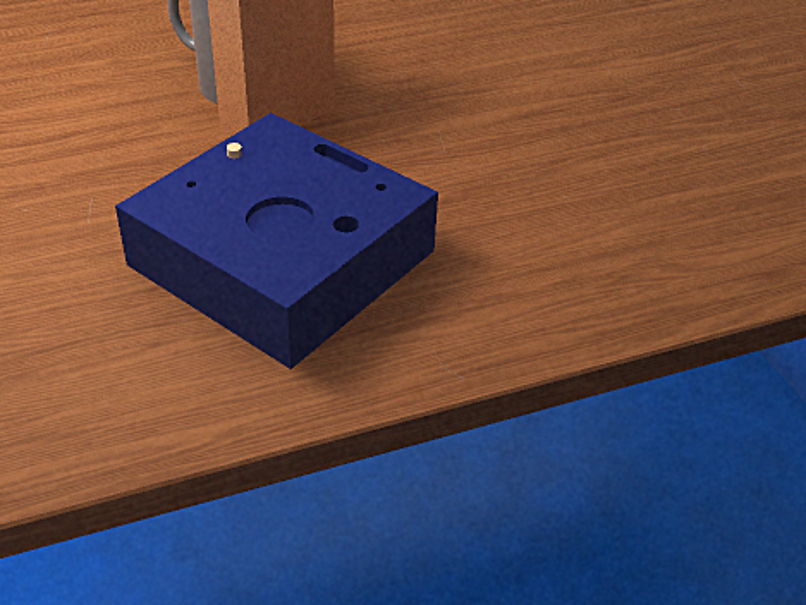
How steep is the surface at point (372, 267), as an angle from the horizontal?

Around 90°

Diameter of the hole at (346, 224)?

Around 0.018 metres

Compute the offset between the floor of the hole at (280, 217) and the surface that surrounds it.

Around 0.006 metres

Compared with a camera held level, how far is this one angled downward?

Around 43°

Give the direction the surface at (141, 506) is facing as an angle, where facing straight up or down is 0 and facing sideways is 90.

Around 90°

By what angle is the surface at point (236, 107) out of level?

Around 90°

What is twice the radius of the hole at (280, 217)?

Around 0.047 metres

